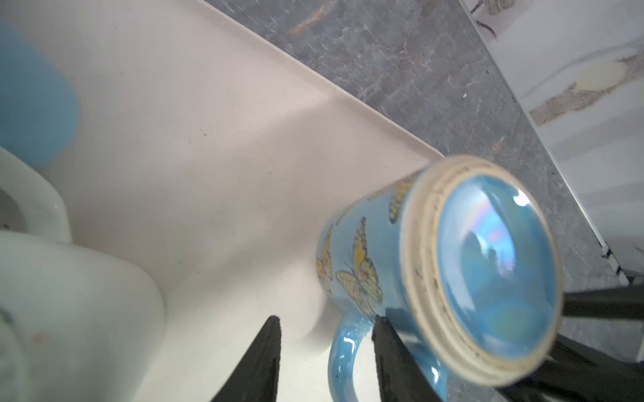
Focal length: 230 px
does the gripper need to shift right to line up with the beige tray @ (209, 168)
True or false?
False.
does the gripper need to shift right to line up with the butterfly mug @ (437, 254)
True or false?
True.
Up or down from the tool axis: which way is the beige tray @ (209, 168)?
Up.
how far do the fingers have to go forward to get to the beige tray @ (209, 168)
3.6 inches.
